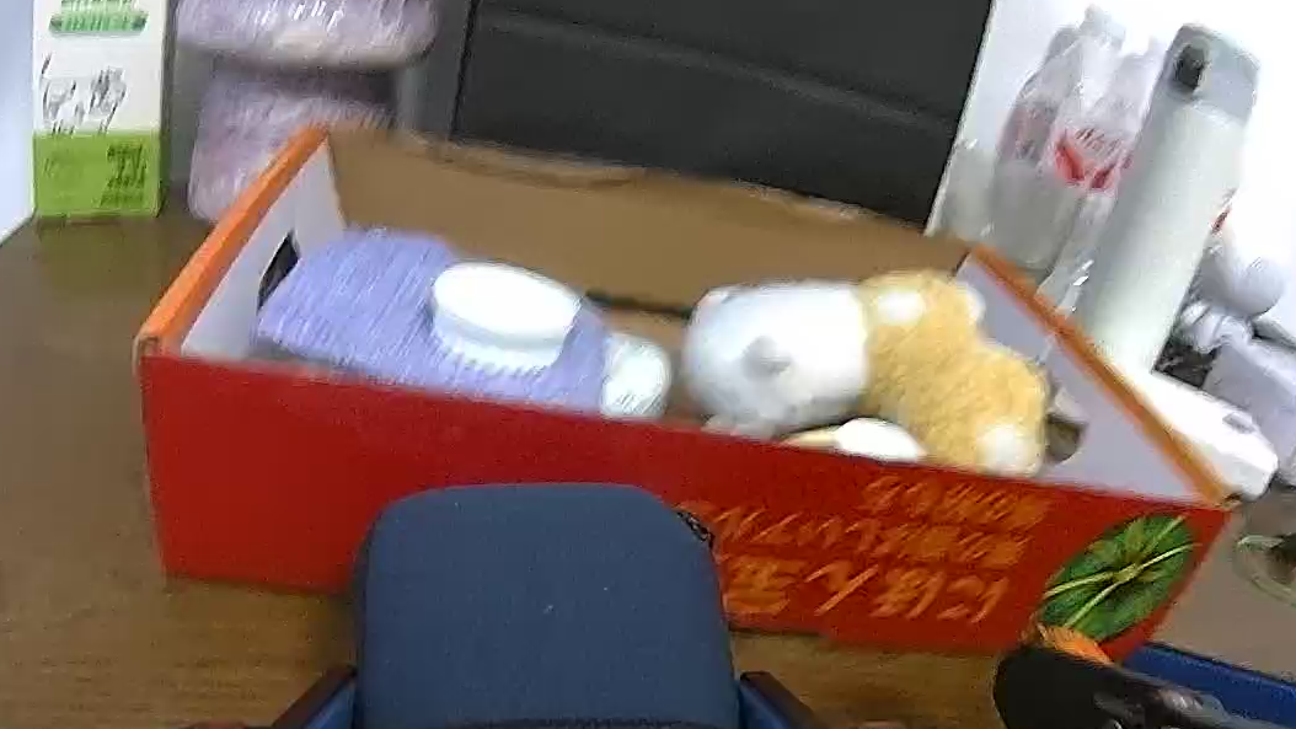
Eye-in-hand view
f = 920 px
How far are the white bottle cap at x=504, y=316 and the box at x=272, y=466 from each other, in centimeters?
7.8 cm
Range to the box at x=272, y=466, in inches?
About 8.4 in.
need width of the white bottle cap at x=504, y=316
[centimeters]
The white bottle cap at x=504, y=316: about 3.9 cm.
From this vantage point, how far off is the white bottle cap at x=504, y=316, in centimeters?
Roughly 25.3 cm.
